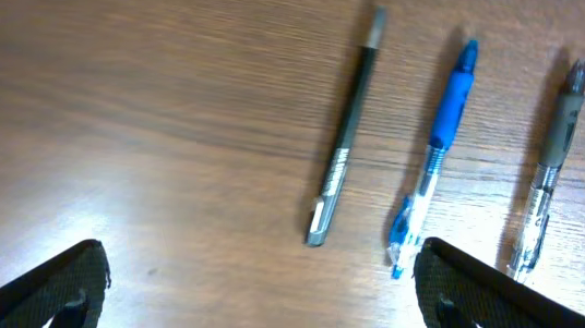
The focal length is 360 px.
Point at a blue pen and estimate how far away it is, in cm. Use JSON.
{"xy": [405, 242], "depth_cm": 21.0}
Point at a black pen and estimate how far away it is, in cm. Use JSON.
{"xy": [325, 204], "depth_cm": 20.2}
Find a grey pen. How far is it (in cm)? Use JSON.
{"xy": [570, 99], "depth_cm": 18.1}
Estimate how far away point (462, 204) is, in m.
0.209
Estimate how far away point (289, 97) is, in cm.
19.4
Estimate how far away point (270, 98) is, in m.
0.195
